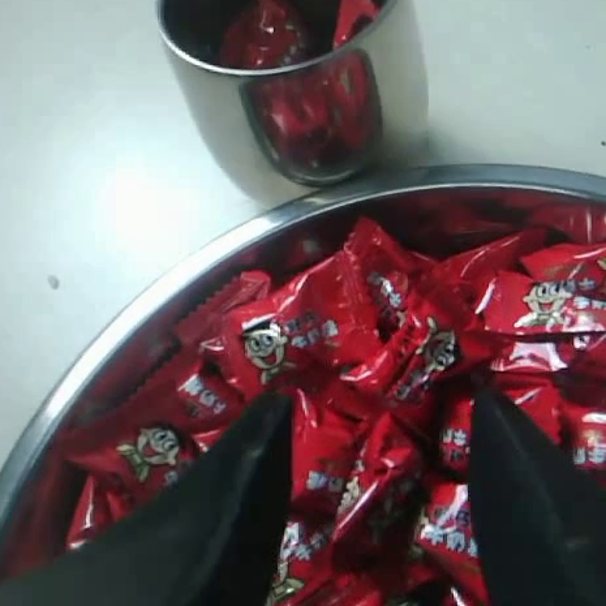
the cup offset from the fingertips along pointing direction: 7.3 centimeters
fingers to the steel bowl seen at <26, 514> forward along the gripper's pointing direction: 2.7 centimeters
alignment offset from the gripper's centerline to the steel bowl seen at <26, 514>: left by 8.7 centimeters / down by 4.0 centimeters
